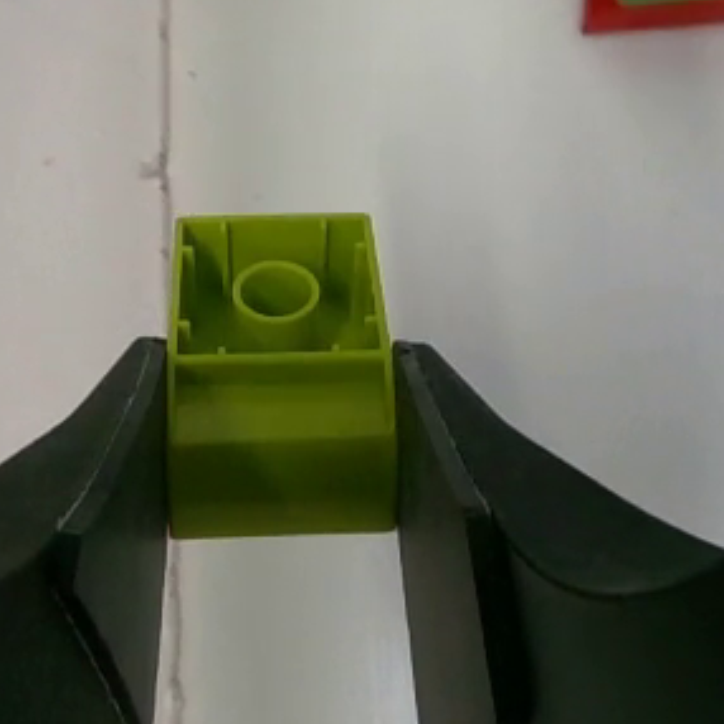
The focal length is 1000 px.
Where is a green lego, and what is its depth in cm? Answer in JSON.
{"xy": [279, 446], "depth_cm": 13.0}
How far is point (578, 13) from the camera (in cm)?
35.4
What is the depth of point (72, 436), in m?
0.105
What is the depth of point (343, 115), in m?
0.383
